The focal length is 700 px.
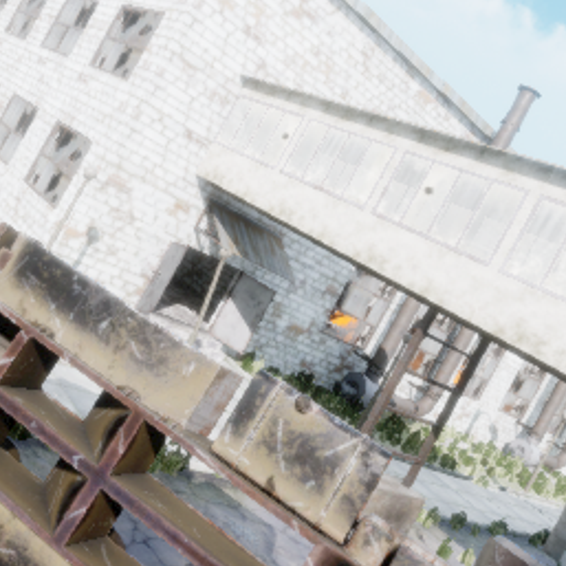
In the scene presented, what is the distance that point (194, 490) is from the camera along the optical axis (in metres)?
11.7

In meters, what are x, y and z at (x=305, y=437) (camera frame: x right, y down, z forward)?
(0.18, 1.32, 6.48)

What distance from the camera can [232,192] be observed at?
17981 millimetres

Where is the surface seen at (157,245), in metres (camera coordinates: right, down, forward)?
(-3.55, -1.12, 19.57)

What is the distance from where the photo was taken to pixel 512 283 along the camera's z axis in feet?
40.3

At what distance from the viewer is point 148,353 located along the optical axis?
22.7 feet

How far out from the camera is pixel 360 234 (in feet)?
48.4

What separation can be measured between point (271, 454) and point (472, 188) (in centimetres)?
1263

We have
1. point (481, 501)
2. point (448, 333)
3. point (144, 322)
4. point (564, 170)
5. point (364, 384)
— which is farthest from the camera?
point (448, 333)

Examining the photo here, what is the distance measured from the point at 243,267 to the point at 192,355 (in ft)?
48.8

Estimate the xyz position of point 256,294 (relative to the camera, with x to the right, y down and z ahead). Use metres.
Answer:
(-0.86, 0.23, 21.77)

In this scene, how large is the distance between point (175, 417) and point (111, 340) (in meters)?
0.98

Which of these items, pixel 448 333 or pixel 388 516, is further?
pixel 448 333

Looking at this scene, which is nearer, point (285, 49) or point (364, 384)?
point (285, 49)

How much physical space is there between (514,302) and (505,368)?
22.6m

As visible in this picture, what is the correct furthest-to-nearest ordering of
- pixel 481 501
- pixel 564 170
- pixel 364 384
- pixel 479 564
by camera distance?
pixel 364 384
pixel 481 501
pixel 564 170
pixel 479 564

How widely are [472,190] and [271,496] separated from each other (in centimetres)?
1271

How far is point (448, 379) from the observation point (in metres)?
28.7

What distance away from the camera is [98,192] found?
17821 mm

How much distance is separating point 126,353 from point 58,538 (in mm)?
1705

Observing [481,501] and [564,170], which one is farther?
[481,501]

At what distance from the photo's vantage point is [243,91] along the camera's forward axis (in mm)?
19078

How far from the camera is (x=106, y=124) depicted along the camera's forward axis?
1815 cm
